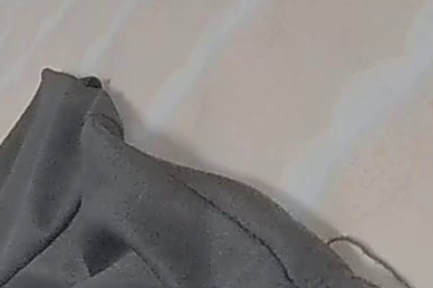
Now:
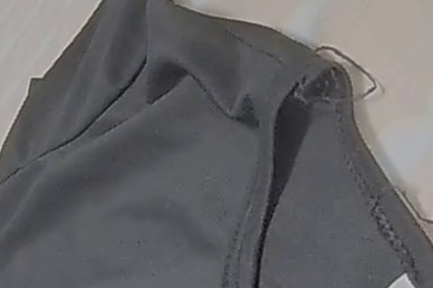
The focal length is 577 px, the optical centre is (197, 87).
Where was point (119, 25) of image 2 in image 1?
[50, 144]
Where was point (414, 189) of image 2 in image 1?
out of view
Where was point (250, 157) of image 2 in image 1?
out of view
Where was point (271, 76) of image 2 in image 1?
out of view
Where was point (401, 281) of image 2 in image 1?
out of view
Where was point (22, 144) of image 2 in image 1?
out of view
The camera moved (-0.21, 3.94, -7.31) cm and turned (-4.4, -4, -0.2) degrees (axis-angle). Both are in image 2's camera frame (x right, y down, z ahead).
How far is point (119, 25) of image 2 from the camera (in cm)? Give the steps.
In image 1: (50, 144)
Lens distortion: small
Without the rotation = (50, 144) rotated by (4.4, 4, 0.2) degrees = (93, 99)
Parallax in y = 99 - 25 = 74 px
Pixels from centre = 99 - 87 = 12 px
Depth = (focal length * move down - pixels from centre * move ahead) / parallax = (577 * 3.94 - 12 * (-7.31)) / 74 = (2273.38 - (-87.72)) / 74 = 2361.1 / 74 = 31.9 cm
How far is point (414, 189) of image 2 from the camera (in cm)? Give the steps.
In image 1: out of view, so can't triangulate
Depth by eye ~ 15.9 cm
